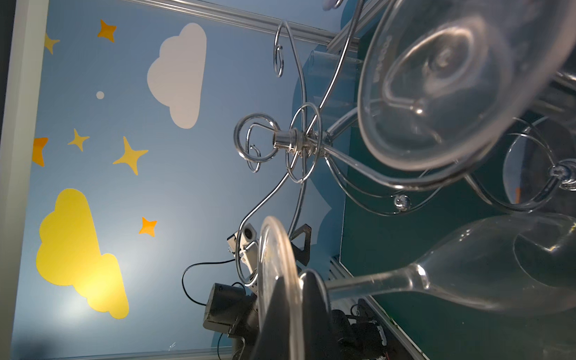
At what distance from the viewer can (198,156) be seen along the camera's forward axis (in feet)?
2.483

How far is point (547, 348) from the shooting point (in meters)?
0.295

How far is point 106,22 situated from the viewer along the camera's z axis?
2.143ft

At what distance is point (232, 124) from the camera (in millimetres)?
767

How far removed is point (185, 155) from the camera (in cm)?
74.9

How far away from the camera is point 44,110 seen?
0.654 metres

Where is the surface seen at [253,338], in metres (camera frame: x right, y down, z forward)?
(-0.061, 0.265, 0.463)

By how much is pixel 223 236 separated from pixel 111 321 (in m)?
0.390

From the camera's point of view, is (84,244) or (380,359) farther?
(84,244)

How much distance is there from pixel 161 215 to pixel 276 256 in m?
0.761

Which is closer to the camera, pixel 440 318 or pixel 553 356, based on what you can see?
pixel 553 356

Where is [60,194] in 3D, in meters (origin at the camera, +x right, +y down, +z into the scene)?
(-0.652, 0.034, 0.691)

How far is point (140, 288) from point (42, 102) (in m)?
0.577

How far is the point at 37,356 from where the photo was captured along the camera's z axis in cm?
73.3

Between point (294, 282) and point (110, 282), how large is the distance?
2.899 feet

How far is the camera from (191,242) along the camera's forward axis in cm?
78.5

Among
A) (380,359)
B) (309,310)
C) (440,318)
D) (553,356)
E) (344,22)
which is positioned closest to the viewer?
(309,310)
